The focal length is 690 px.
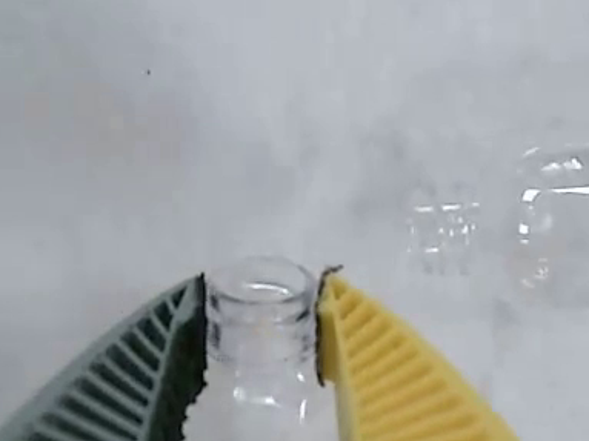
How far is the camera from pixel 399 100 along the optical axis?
0.552 feet

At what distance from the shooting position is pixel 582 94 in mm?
166

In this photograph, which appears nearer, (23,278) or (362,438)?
(362,438)

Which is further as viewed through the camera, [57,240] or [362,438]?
[57,240]

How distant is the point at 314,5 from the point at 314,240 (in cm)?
5.8

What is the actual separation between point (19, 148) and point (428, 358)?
12.0 centimetres

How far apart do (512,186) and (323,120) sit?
48 millimetres

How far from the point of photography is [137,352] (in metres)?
0.11

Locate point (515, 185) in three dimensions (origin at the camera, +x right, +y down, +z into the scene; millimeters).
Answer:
(53, -9, 169)

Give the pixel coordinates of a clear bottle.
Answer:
(257, 352)

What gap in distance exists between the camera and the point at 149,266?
0.18 metres

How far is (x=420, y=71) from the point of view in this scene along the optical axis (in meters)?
0.17

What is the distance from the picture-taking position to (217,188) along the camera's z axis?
174 millimetres

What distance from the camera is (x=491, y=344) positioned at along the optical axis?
0.569 ft

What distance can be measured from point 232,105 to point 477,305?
0.08m

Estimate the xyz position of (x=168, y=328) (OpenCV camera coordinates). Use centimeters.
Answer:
(-2.1, 1.8, 11.6)

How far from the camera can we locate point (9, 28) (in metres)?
0.17
